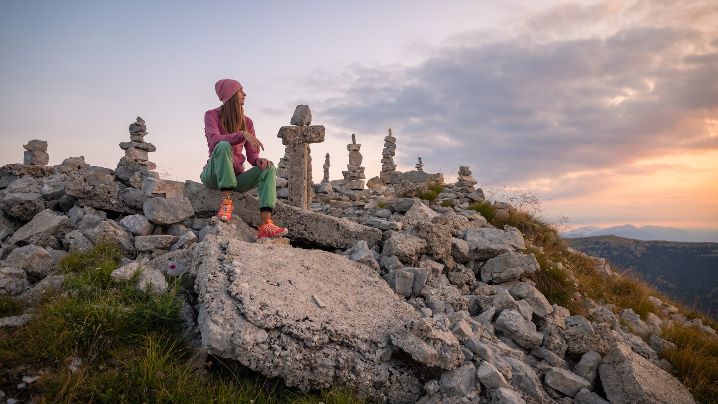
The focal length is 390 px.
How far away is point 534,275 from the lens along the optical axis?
19.3 feet

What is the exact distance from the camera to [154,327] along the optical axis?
10.9 feet

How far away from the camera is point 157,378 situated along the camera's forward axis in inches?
110

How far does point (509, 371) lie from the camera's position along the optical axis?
3.23 m

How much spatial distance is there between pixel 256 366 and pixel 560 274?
197 inches

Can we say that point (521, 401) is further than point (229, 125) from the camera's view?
No

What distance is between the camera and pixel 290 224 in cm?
573

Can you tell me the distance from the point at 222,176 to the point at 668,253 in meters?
30.4

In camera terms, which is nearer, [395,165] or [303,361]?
[303,361]

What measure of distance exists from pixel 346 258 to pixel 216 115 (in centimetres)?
279

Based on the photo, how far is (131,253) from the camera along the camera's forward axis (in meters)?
4.77

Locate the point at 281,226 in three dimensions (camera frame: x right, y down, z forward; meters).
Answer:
(-1.14, 0.36, 5.69)

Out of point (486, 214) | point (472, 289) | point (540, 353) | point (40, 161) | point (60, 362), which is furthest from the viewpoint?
point (40, 161)

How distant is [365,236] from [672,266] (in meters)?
26.3

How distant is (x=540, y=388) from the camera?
3.31m

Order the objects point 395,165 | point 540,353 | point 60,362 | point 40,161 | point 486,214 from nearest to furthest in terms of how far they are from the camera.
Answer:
point 60,362
point 540,353
point 486,214
point 40,161
point 395,165

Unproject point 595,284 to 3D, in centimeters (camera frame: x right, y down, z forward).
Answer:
(441, 154, 727)

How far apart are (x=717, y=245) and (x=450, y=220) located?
29.4m

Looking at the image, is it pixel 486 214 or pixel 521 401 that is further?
pixel 486 214

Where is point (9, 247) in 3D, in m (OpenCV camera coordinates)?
(-4.56, 0.59, 5.09)

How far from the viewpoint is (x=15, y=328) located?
3178mm

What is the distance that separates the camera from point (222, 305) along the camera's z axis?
122 inches

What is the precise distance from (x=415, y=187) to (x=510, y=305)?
599 centimetres
